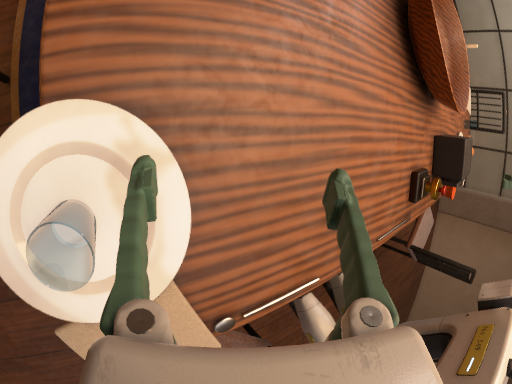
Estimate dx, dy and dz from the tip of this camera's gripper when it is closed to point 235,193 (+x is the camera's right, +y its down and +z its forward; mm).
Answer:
(-22, 11, 190)

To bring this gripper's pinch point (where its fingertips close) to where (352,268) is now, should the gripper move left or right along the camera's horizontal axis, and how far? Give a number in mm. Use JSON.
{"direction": "right", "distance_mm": 54}

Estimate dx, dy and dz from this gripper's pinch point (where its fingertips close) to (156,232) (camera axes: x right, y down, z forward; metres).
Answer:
(-0.121, 0.062, 0.121)

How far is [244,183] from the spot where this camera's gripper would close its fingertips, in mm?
195

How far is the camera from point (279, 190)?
0.411 m

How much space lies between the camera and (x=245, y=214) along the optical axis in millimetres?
384

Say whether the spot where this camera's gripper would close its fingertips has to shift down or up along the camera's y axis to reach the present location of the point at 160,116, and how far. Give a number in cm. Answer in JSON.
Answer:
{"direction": "up", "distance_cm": 8.7}

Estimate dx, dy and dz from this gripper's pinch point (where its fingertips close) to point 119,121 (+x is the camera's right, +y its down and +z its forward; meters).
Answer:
(-0.148, -0.073, 0.067)

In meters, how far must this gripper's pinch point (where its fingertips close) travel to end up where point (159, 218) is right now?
0.171

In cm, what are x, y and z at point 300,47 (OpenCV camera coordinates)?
(7.8, -25.5, 37.3)

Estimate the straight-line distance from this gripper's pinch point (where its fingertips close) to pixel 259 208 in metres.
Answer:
0.223

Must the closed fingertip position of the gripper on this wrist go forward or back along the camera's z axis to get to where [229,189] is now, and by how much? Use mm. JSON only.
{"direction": "forward", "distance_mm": 183}

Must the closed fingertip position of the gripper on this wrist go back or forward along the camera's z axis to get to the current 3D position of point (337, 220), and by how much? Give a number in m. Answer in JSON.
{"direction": "back", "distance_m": 0.025}

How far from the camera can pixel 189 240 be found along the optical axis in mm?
341

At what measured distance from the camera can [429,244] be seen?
11.688 ft

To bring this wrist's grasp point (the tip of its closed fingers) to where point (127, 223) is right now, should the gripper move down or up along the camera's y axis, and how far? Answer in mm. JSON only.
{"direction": "down", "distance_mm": 23}

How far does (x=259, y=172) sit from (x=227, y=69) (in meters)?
0.165

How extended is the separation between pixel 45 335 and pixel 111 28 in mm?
1453

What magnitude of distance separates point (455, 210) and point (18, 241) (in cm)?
454.7

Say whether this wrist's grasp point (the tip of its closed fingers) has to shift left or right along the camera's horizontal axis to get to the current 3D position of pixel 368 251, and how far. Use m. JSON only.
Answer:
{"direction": "right", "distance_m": 0.063}
